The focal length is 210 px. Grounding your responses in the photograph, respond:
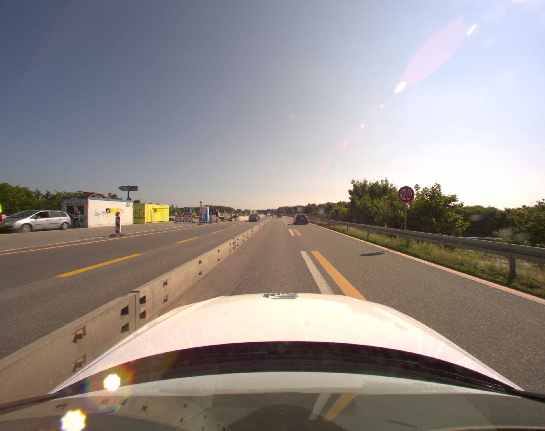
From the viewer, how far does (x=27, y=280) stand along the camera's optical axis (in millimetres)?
5177

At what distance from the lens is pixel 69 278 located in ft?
17.5

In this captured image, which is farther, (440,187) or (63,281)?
(440,187)

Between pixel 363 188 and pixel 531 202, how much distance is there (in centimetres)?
1591

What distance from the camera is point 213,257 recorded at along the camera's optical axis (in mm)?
6041

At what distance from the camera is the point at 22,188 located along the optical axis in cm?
5455

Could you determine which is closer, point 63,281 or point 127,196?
point 63,281

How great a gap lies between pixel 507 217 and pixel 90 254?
19429 millimetres

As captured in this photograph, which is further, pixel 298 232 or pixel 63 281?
pixel 298 232

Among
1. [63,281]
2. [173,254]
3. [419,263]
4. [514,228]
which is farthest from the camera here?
[514,228]

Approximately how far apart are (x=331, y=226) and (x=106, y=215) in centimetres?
2279

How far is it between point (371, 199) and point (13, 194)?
2625 inches

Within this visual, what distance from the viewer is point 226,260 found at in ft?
23.3

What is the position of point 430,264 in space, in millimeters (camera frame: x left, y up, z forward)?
(-4607, -1402, 6047)

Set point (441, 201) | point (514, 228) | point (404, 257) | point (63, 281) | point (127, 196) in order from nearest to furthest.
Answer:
point (63, 281), point (404, 257), point (514, 228), point (441, 201), point (127, 196)

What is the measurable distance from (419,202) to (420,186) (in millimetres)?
1467

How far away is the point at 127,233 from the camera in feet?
49.3

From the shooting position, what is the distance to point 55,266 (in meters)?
6.39

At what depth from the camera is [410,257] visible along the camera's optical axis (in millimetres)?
7010

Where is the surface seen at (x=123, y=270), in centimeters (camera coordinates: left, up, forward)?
(411, -151, 601)

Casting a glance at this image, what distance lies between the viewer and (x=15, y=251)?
8049 millimetres

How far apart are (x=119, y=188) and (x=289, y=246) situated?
33100mm

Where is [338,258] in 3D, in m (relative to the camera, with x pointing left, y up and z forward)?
(-2.23, -1.43, 7.05)
